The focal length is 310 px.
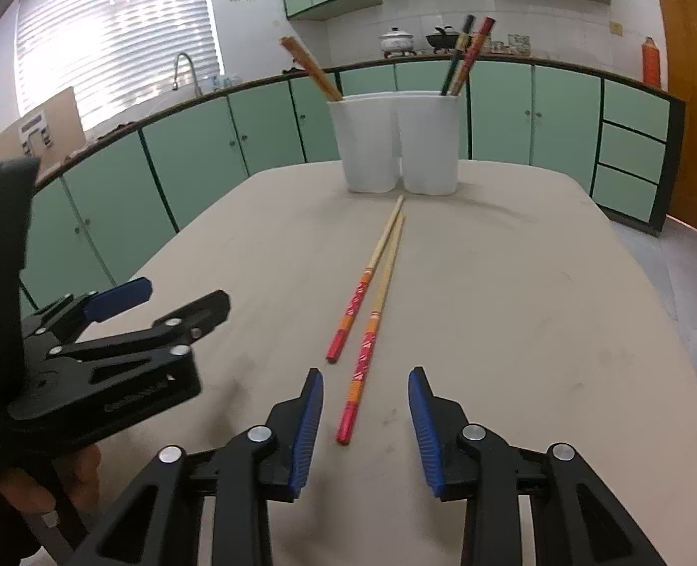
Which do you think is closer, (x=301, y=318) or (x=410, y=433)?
(x=410, y=433)

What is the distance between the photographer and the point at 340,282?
0.775 feet

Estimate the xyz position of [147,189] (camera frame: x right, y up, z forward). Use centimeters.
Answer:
(-97.7, 46.1, 119.8)

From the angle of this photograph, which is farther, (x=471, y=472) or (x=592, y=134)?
(x=592, y=134)

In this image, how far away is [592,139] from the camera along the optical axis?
101.1cm

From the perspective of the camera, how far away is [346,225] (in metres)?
0.31

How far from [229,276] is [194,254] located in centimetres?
9.6

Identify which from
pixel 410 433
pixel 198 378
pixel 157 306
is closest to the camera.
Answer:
pixel 198 378

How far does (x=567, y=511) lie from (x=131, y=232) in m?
1.64

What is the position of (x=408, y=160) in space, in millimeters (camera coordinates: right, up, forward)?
(68, 144, 332)

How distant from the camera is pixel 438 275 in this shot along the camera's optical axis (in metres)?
0.22

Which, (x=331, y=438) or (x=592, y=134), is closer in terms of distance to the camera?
(x=331, y=438)

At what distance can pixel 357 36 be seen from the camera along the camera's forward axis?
1.99 meters

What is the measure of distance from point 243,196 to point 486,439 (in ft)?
1.58

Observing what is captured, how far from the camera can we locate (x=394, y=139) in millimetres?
324

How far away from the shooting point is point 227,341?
0.20 metres

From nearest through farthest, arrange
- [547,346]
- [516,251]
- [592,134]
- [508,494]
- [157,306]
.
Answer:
[508,494]
[547,346]
[516,251]
[157,306]
[592,134]

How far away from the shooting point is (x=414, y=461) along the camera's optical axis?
0.12m

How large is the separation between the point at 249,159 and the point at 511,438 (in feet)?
5.70

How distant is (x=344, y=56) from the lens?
7.205ft

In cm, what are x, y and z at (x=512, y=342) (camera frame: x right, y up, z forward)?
(9.8, -3.5, 16.1)

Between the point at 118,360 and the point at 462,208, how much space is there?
1.051 ft

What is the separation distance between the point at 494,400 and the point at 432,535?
2.98 inches
